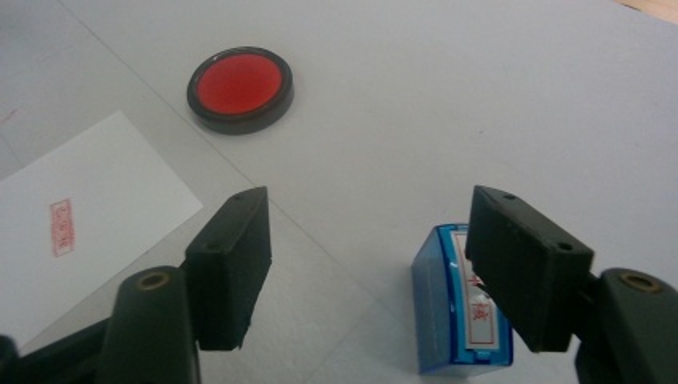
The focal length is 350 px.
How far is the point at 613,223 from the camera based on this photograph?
0.178 m

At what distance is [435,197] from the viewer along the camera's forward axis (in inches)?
7.47

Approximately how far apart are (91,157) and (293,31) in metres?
0.166

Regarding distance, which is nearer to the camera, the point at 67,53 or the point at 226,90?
the point at 226,90

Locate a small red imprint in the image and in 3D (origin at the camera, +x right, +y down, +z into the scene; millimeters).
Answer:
(63, 226), at (-154, 19, 193)

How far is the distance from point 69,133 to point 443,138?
0.791ft

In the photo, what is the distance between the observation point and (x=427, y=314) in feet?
0.450

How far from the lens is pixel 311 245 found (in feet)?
0.589

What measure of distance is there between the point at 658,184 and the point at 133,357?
24.9 cm

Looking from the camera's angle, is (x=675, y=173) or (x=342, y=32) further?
(x=342, y=32)

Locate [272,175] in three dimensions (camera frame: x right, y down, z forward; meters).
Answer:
(-0.038, -0.010, 0.202)

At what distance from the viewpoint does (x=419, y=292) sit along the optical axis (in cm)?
15.2

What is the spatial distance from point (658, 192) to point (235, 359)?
233 mm

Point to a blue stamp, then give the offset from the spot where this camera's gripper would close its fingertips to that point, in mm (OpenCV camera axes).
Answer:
(456, 308), offset (28, 28, -5)

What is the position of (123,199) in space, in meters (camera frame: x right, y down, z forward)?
(-0.123, 0.004, 0.199)

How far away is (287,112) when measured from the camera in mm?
226

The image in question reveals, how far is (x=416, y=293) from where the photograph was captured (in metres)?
0.159

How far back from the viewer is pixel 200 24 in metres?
0.277

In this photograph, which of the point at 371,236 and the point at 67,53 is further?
the point at 67,53
